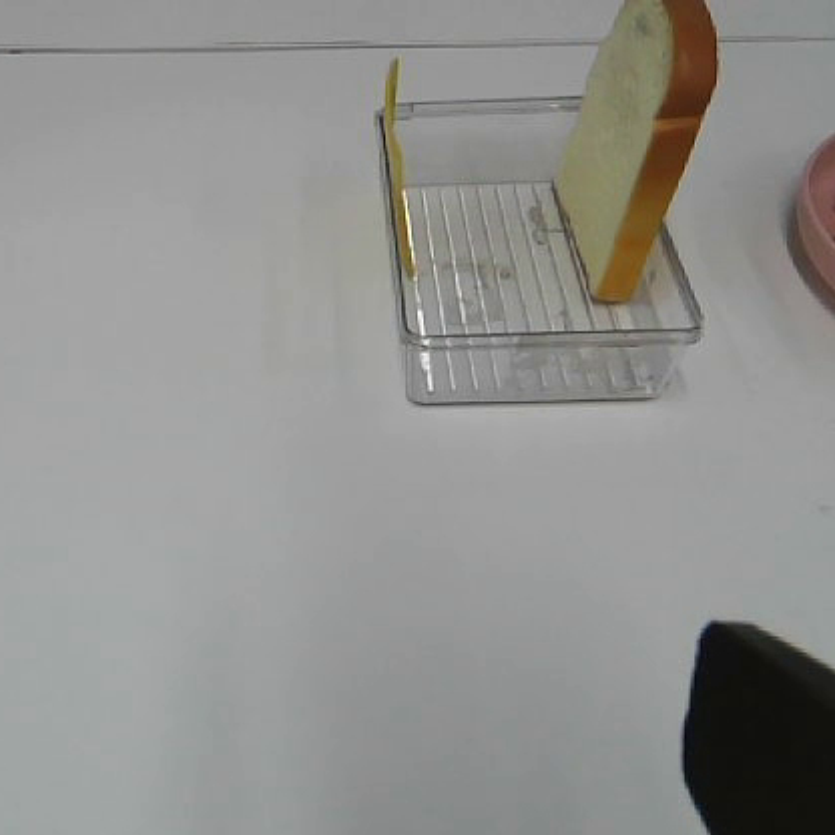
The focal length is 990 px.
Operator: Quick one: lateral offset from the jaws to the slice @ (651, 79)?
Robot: 6.6in right
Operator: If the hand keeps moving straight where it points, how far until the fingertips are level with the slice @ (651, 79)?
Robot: 14.7in
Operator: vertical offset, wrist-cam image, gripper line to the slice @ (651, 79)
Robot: 2.5in up
